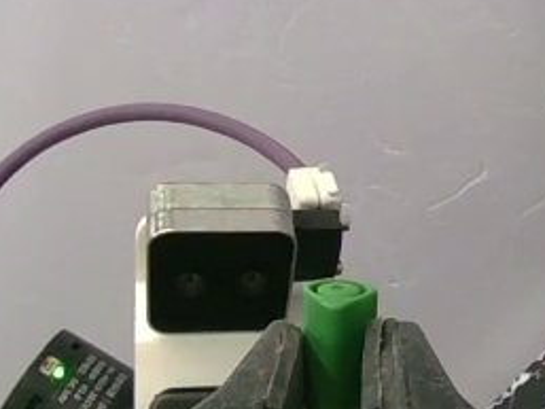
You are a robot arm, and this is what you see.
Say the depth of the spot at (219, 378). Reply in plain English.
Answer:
The picture puts the spot at (219, 378) at a depth of 27.2 cm.
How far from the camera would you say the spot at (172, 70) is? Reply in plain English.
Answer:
The picture puts the spot at (172, 70) at a depth of 71.5 cm.
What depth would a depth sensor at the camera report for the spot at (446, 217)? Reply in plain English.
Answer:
In camera coordinates, the spot at (446, 217) has a depth of 75.4 cm.
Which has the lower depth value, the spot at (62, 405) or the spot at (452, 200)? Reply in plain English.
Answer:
When the spot at (62, 405) and the spot at (452, 200) are compared by distance to the camera, the closer is the spot at (62, 405).
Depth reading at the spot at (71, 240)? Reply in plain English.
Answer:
Relative to the camera, the spot at (71, 240) sits at a depth of 73.1 cm.
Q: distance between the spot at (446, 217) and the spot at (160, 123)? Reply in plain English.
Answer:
The spot at (446, 217) and the spot at (160, 123) are 24.2 cm apart.
